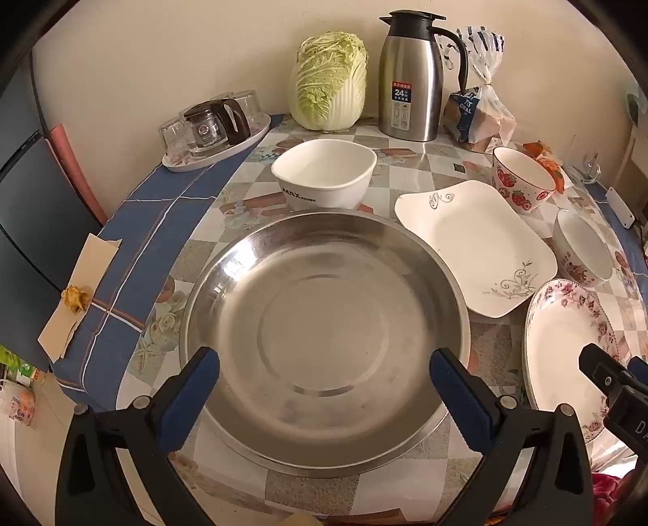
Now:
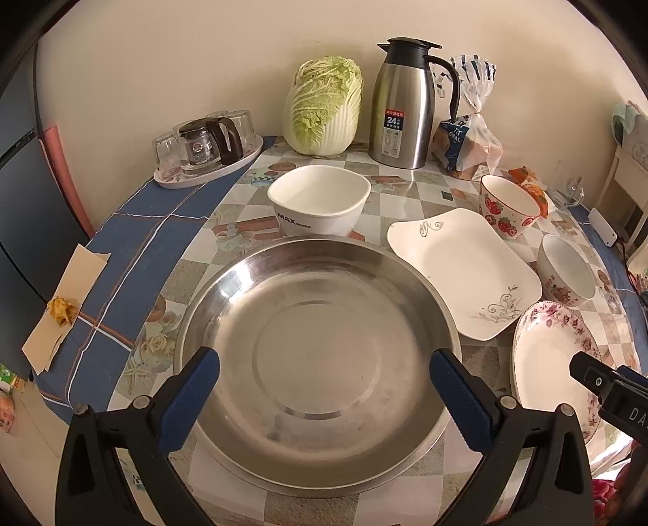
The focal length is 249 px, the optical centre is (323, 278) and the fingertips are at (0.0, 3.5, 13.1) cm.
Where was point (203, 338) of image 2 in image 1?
[209, 315]
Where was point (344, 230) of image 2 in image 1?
[351, 203]
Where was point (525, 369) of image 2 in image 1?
[537, 350]
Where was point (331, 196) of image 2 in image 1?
[336, 169]
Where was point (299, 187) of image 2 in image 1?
[304, 162]
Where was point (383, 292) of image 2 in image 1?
[392, 266]
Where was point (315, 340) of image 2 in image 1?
[321, 315]
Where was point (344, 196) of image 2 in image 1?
[350, 168]
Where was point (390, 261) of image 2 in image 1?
[397, 233]
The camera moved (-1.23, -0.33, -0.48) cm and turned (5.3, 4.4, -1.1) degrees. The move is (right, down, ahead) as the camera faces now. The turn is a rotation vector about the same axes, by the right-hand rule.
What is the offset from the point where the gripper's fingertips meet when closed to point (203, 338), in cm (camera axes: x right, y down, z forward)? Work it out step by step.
In image 1: (209, 315)
Lens distortion: too large to triangulate
Depth ≈ 20.1 cm
Right of the camera ≈ -10.7 cm
Down from the camera ≈ 5.5 cm
Offset = (right, down, depth) − fingertips = (-10.7, 5.5, 20.1) − (0.0, 3.5, 13.1) = (-10.7, 2.0, 7.0) cm
Would closing now pinch that exact spot? no
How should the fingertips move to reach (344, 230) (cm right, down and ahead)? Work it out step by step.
In image 1: (351, 203)
Lens distortion: small
Without the rotation = (351, 203) rotated by (-5.3, -4.4, 1.1) degrees = (333, 228)
Parallax in x = 333 − 344 = -11 px
Pixels from centre = 333 − 323 = 10 px
Depth = (focal length × move right − pixels from centre × move ahead) / parallax = (249 × (-1.23) − 10 × (-0.48)) / (-11) = (-306.27 − (-4.8)) / (-11) = -301.47 / (-11) = 27.4 cm
Right of the camera = (x − centre x) × depth / focal length = (344 − 323) × 27.4 / 249 = 2.3 cm
Down from the camera = (y − centre y) × depth / focal length = (230 − 278) × 27.4 / 249 = -5.3 cm
Offset = (right, down, depth) − fingertips = (2.3, -5.3, 27.4) − (0.0, 3.5, 13.1) = (2.3, -8.8, 14.3) cm
Would closing now pinch that exact spot? no
